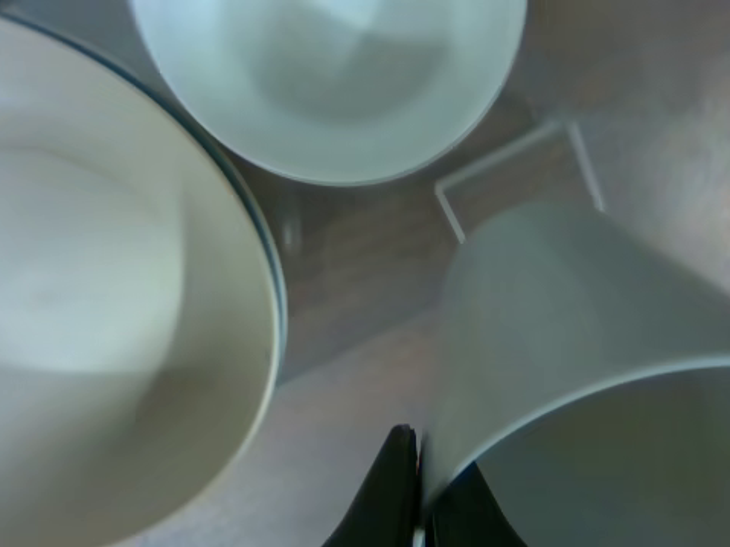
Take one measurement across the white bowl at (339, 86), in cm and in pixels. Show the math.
Physical size ≈ 10.6 cm
Edge pixels: (174, 92), (497, 92)
Size in the image = 497 − 174 = 323 px
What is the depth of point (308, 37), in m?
0.198
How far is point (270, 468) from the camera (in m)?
0.293
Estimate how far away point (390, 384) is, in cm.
28.5
